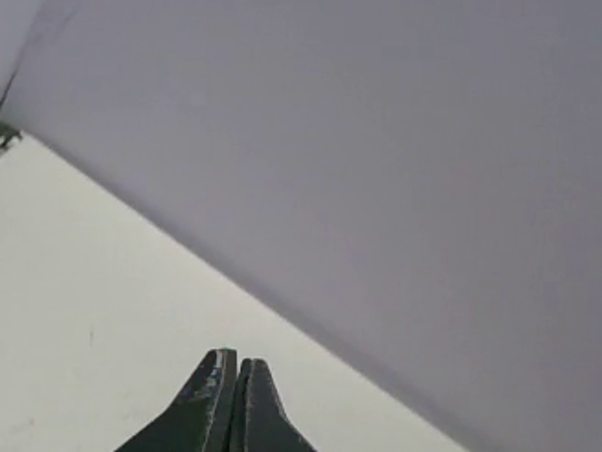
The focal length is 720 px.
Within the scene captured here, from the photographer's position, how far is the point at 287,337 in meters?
0.843

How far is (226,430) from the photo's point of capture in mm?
98

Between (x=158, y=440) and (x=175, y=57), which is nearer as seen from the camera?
(x=158, y=440)

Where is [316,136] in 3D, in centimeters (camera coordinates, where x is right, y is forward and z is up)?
(1.5, 74.0, 8.8)

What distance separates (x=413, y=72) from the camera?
682 mm

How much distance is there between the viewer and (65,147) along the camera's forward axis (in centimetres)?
81.8

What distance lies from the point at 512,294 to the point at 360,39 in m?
0.322

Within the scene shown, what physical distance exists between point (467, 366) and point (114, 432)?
43.5cm

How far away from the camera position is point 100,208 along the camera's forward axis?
0.802 meters

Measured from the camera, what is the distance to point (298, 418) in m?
0.769

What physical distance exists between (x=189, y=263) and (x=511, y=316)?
1.203 ft

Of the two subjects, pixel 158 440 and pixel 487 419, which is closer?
pixel 158 440

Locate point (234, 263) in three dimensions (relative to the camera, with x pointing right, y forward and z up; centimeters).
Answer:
(-8.0, 85.4, -4.5)

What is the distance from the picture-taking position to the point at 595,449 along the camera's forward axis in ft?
2.929

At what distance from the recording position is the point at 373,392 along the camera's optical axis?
2.845ft

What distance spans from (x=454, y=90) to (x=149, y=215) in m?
0.373

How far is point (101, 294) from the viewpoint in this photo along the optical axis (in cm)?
72.4

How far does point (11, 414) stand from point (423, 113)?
1.510 feet

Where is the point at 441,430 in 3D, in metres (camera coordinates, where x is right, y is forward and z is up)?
(0.181, 0.924, -0.265)

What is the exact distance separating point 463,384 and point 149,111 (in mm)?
489

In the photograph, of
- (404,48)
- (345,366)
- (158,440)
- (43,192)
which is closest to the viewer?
(158,440)

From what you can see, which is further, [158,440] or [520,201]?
[520,201]

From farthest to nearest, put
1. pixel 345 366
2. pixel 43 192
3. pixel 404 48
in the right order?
pixel 345 366 → pixel 43 192 → pixel 404 48
